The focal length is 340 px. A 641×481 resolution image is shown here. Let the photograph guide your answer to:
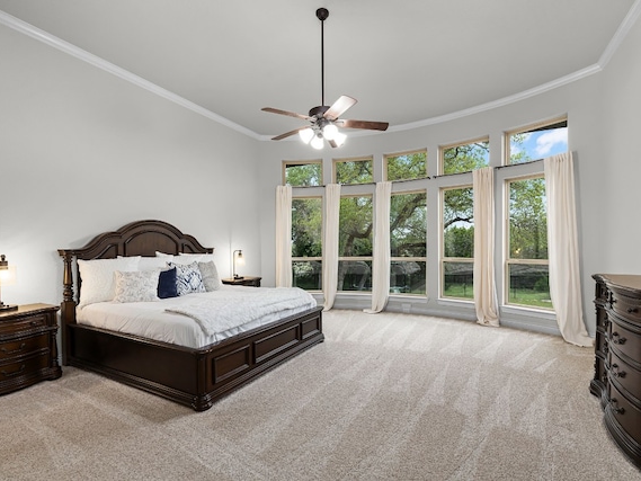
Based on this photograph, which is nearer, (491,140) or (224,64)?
(224,64)

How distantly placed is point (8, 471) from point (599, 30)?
5.87 m

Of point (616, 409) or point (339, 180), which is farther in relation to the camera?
point (339, 180)

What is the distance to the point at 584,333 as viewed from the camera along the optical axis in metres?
4.12

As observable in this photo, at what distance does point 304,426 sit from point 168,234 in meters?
3.49

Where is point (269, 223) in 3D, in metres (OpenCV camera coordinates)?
(-0.98, -0.33, 6.76)

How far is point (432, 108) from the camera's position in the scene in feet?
17.5

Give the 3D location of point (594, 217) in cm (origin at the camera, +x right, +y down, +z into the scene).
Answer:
(340, -28, 410)

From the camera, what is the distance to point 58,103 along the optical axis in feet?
12.5

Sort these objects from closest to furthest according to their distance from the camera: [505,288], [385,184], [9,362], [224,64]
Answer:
[9,362]
[224,64]
[505,288]
[385,184]

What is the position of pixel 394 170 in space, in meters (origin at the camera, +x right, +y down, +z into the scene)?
(1.38, -1.29, 6.26)

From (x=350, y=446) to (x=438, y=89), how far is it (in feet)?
14.7

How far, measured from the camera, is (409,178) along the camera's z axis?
241 inches

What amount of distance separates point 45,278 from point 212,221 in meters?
2.40

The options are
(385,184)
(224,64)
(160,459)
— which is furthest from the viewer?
(385,184)

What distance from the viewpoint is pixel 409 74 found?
14.0 feet

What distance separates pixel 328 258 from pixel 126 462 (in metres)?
4.62

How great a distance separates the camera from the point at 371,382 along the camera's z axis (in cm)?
314

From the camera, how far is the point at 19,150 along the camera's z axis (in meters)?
3.50

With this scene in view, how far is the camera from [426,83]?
14.8 feet

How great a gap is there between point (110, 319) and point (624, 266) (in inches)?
203

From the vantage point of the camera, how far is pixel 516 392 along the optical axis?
2857 millimetres

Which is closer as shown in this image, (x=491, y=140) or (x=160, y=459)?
(x=160, y=459)
